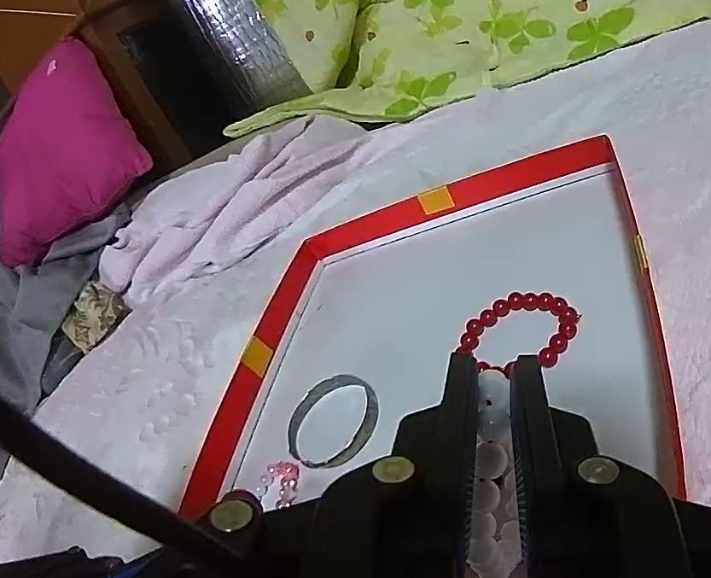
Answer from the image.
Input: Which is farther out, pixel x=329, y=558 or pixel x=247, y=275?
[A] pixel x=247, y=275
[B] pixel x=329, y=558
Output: [A] pixel x=247, y=275
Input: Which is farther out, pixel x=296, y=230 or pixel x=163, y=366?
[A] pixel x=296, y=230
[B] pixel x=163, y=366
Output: [A] pixel x=296, y=230
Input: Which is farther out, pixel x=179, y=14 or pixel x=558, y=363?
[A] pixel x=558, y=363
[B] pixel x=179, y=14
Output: [B] pixel x=179, y=14
